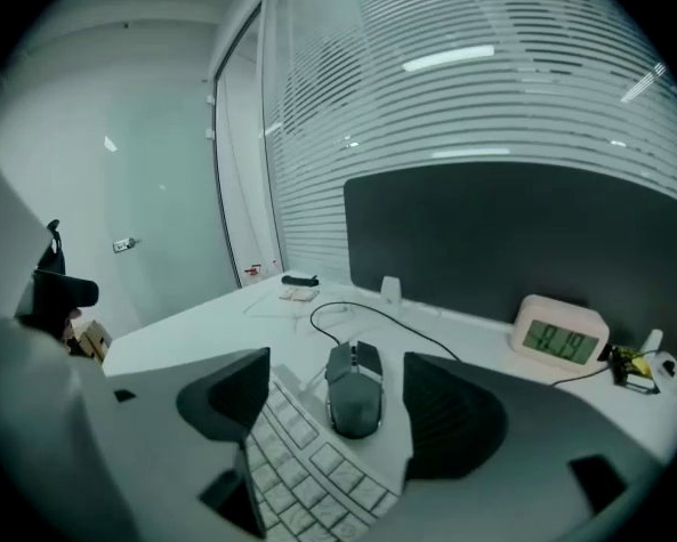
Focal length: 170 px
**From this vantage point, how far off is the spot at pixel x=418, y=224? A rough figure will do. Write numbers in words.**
Twenty-six centimetres

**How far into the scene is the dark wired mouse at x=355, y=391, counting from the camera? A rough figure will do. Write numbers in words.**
Fourteen centimetres

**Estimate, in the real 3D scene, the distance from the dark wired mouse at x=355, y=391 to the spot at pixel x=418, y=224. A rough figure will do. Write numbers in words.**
Twenty-five centimetres

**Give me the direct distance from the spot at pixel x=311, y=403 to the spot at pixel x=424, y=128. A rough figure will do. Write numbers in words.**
Forty-six centimetres

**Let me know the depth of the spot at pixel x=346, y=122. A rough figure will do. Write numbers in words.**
Thirty-four centimetres

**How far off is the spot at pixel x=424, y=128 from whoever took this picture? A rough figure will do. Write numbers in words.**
Twenty-five centimetres

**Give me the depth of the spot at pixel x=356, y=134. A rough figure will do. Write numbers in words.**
Thirty-four centimetres

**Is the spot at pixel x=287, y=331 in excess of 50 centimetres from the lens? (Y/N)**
N

